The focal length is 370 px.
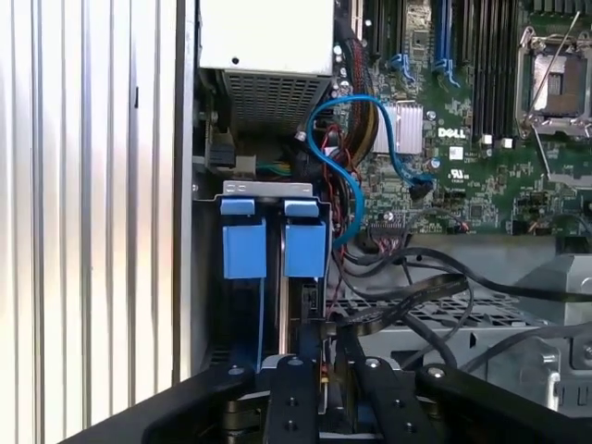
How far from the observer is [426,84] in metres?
0.324

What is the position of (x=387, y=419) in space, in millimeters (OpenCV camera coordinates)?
(20, 43, 81)

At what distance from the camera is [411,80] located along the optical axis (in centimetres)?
32.2

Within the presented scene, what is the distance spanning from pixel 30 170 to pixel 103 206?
65mm

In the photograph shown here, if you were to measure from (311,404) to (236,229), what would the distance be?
10.6cm

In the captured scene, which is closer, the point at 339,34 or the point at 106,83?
the point at 339,34

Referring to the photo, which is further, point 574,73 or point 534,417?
point 574,73

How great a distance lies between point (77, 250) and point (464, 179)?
35.1 cm

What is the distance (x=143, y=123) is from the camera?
1.041 feet

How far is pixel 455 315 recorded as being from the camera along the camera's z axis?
285mm

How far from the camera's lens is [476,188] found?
33.8cm

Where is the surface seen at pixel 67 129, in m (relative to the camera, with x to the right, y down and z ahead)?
(-0.193, -0.083, 0.307)

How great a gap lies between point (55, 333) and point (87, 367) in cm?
4.1

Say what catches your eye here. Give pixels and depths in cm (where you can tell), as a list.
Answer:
- cables (406,291)
- perforated bay wall (444,314): 28.7 cm
- blue wire (389,135)

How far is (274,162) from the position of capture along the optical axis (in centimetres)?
30.6

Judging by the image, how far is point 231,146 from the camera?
7.77 inches

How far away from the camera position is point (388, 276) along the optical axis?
341mm

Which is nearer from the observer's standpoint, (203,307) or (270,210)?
(270,210)
